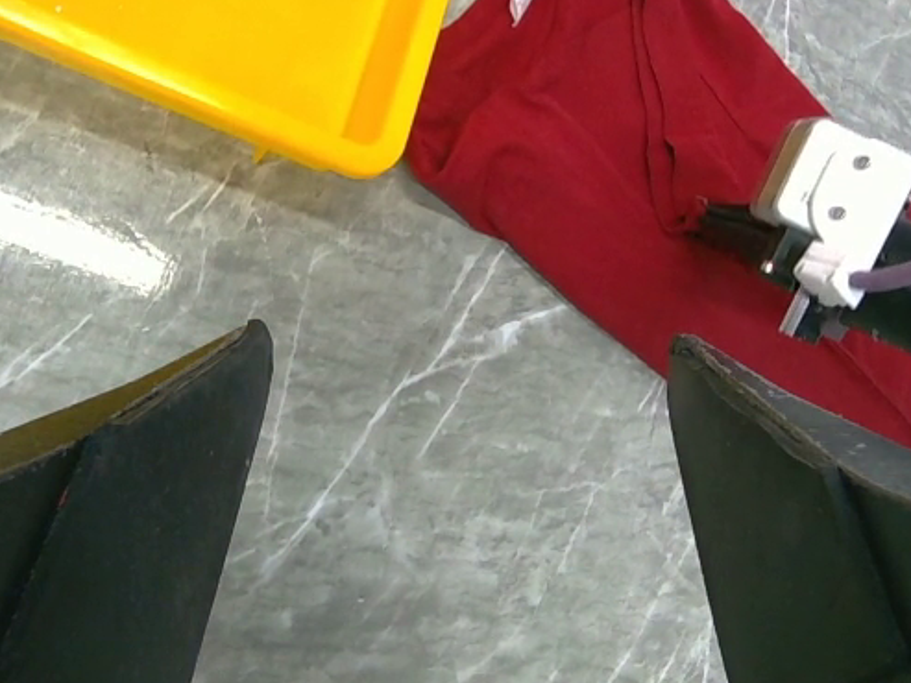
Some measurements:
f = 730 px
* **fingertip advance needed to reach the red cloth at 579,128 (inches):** 10
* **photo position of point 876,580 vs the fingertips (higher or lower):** lower
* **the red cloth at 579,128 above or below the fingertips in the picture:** above
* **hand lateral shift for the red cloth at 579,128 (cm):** 5 right
